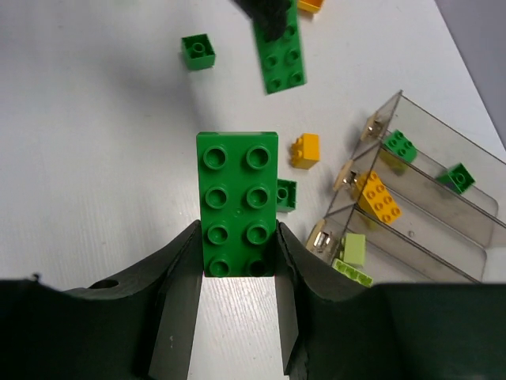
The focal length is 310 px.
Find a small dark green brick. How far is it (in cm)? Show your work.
Location: (198, 51)
Endpoints: (195, 35), (201, 70)
Size in pixels = √((201 - 195)² + (70 - 35)²) = 36 px
Actual size ≈ 4.0 cm
Distance from the camera = focal length × actual size / size in pixels = 310 × 4.0 / 36 = 34.4 cm
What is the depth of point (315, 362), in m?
0.063
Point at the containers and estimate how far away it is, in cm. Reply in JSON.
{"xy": [431, 214], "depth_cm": 39.7}
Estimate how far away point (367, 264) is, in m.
0.362
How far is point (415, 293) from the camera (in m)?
0.033
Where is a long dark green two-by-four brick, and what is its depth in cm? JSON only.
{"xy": [237, 202], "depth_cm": 12.7}
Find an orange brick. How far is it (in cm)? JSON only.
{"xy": [378, 198], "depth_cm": 36.2}
